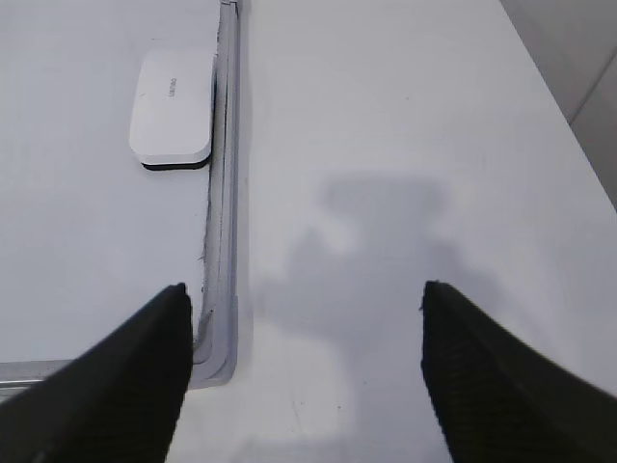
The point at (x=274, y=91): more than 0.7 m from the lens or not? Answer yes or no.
no
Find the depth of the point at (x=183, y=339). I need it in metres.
0.110 m
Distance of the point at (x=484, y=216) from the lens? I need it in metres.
0.375 m
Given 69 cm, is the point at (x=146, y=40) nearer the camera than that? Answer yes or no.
yes
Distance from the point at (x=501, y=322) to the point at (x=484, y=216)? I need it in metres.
0.089 m
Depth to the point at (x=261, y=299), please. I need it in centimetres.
33.0 cm
